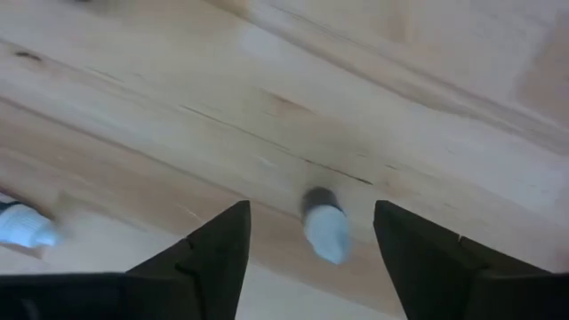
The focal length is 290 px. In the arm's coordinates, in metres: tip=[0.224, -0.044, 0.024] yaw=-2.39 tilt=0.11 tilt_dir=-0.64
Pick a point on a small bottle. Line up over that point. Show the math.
Small bottle: pixel (28, 230)
Where the gripper would land: (307, 179)
Gap right in the image ≈ -0.134 m
Gap up in the image ≈ -0.022 m
Image right, in the arm's axes = (cos(yaw), sin(yaw)) = (cos(-2.39), sin(-2.39)) = (-0.731, -0.683)
Image up, in the arm's axes = (-sin(yaw), cos(yaw)) = (0.683, -0.731)
Move = gap right * image right + gap up * image up = -0.134 * (-0.731, -0.683) + (-0.022) * (0.683, -0.731) = (0.083, 0.108) m
Goal = tip + move = (0.224, -0.044) + (0.083, 0.108) = (0.307, 0.064) m
Length of the move = sqrt(0.083^2 + 0.108^2) = 0.136 m
Lined up before the move (within 0.02 m)? 0.136 >= 0.02, so no
